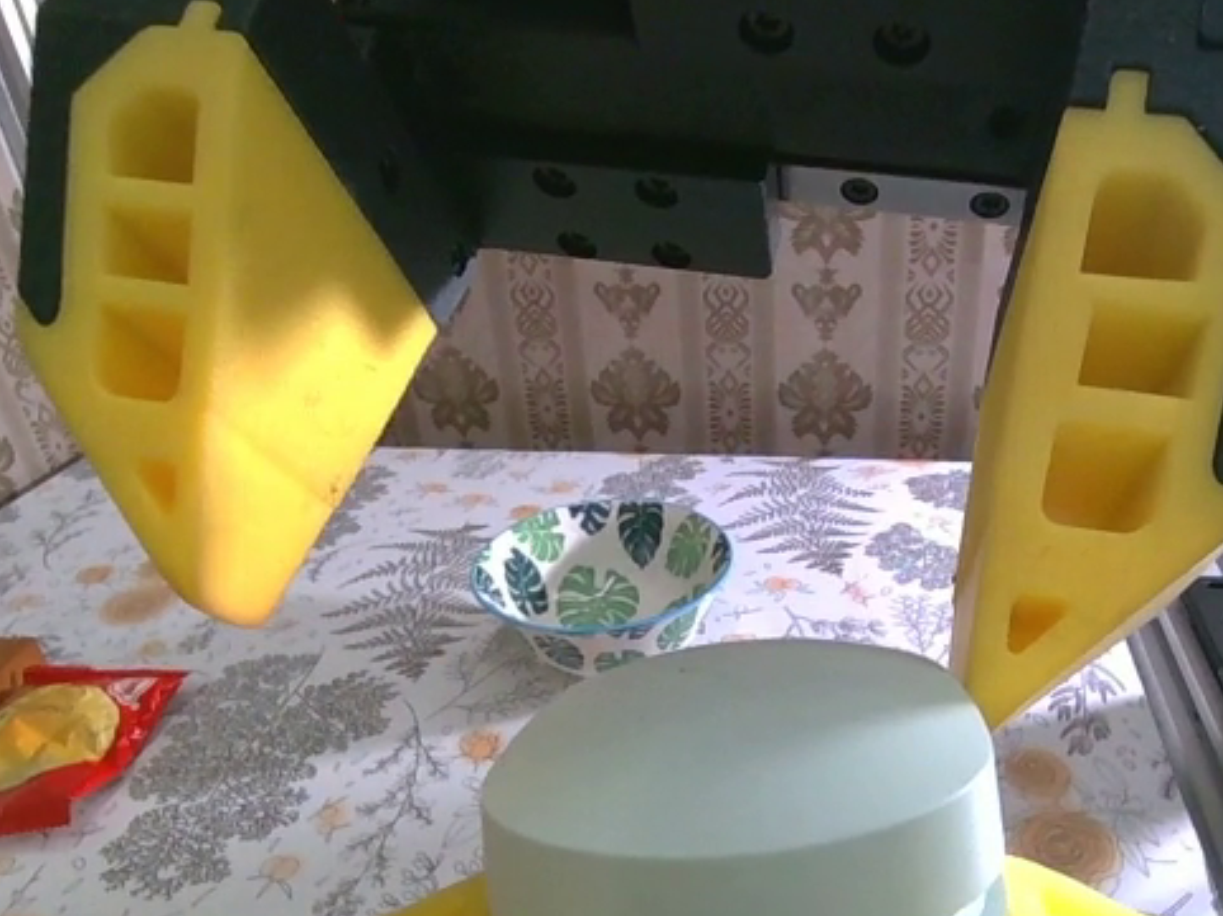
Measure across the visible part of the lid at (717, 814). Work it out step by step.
True size ≈ 3.5 cm
Endpoints: (485, 846), (993, 778)
Size in pixels = √((993 − 485)² + (846 − 778)²) = 513 px
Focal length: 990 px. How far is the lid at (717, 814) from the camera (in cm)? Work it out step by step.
Distance from the camera = focal length × true size ÷ size in pixels = 990 × 3.5 ÷ 513 = 6.8 cm
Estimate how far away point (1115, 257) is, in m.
0.099
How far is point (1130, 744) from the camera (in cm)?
42.8
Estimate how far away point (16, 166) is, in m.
0.673
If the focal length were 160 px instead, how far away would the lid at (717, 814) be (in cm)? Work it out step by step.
Distance from the camera = focal length × true size ÷ size in pixels = 160 × 3.5 ÷ 513 = 1.1 cm
